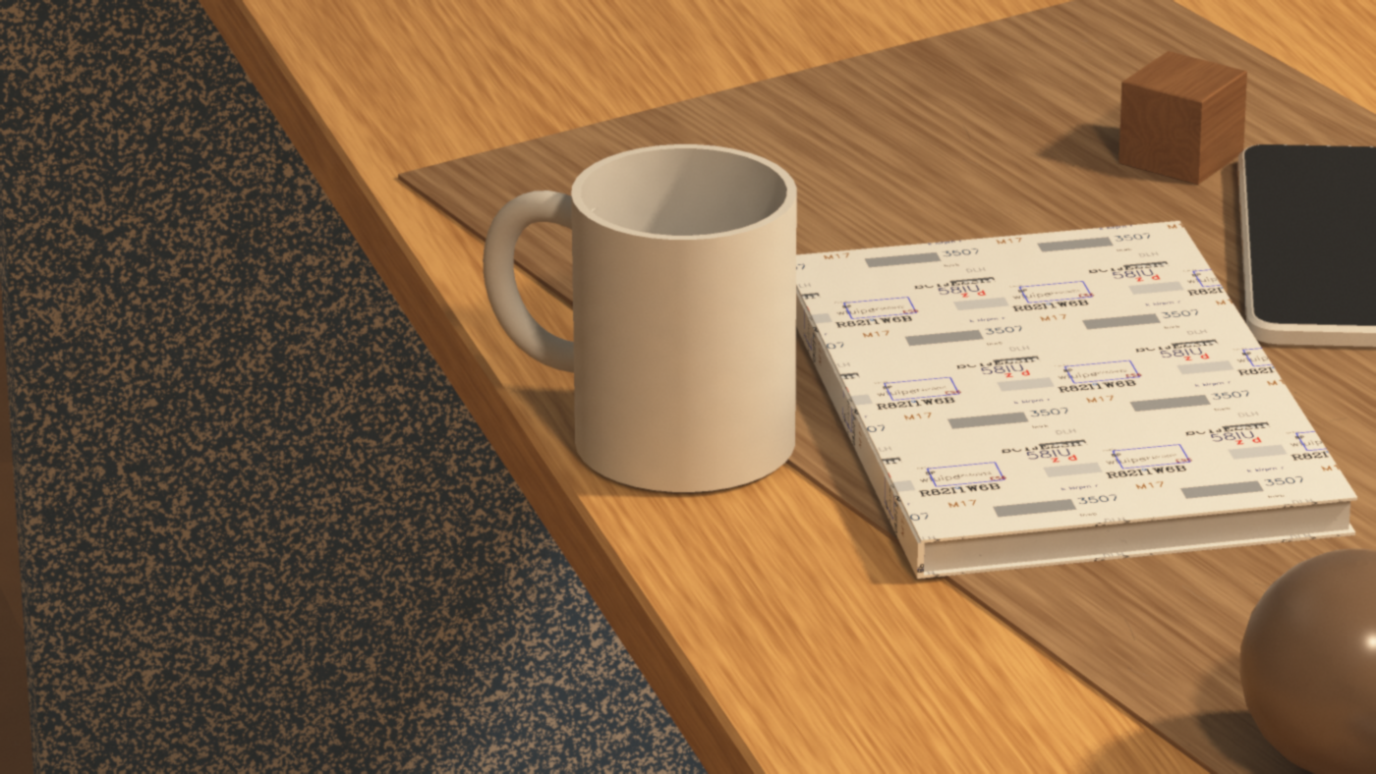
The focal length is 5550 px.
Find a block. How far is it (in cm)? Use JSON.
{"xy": [1182, 117], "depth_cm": 195.2}
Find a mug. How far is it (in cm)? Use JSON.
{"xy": [669, 312], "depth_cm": 172.8}
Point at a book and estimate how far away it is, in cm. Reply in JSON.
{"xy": [1061, 401], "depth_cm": 178.3}
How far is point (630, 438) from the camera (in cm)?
175.3
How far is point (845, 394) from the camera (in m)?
1.79
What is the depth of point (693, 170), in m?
1.78
